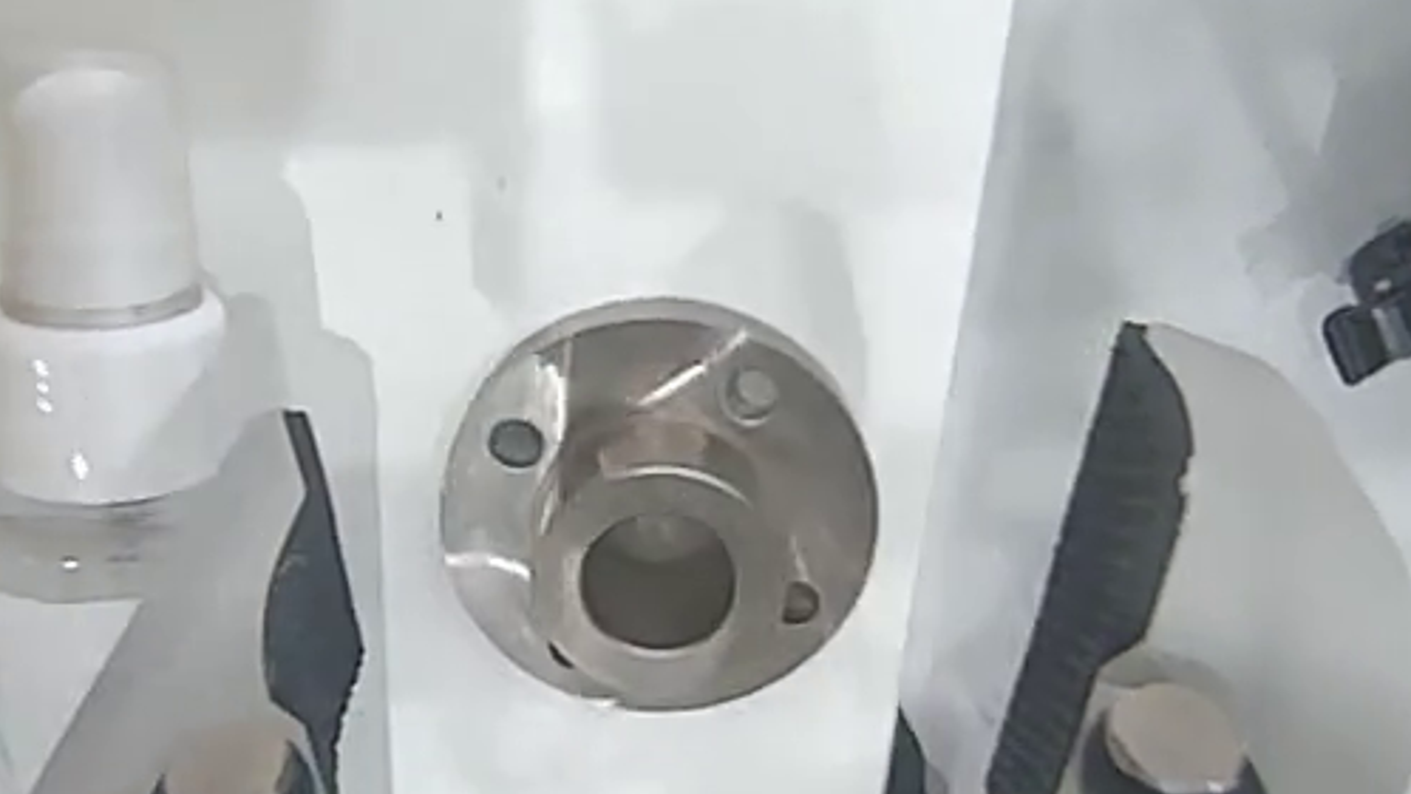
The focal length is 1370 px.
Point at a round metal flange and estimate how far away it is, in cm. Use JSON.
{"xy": [655, 517], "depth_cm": 15.8}
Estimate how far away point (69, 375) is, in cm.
14.3
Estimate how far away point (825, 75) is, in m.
0.159
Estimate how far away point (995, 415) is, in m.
0.801
